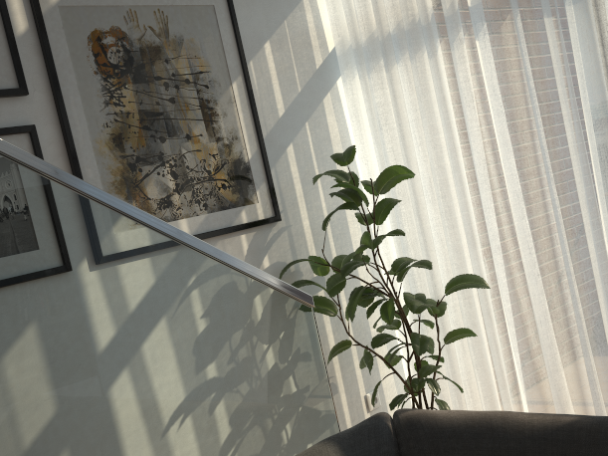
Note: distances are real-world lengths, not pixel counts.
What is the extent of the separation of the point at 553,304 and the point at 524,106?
0.79 metres

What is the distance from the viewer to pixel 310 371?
2.20 metres

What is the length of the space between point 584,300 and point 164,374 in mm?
1999

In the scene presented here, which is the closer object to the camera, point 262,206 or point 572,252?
point 572,252

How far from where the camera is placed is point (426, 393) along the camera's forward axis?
12.9 feet

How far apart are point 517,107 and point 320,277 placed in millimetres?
1108

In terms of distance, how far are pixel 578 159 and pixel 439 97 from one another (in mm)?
657

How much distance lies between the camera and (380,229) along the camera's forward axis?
3.95 meters

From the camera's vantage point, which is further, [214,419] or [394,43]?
[394,43]

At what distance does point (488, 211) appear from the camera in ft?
11.5

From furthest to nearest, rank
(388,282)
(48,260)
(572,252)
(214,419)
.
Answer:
(388,282)
(572,252)
(214,419)
(48,260)

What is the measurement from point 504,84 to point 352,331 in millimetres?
1278

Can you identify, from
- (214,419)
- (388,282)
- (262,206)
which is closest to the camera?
(214,419)

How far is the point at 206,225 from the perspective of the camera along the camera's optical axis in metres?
3.45

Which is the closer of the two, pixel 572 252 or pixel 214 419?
pixel 214 419

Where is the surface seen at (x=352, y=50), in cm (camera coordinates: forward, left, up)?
(395, -22, 78)

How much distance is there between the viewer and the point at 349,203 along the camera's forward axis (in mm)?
3504

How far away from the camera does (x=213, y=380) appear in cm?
201

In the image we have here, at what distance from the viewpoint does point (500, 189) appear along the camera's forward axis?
11.7 ft

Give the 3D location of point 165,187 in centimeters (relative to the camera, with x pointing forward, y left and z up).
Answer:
(335, 51, 15)

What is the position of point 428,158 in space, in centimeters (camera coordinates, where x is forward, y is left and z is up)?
(371, -52, 29)

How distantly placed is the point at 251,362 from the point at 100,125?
1.44m

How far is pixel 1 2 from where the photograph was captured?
9.89 feet
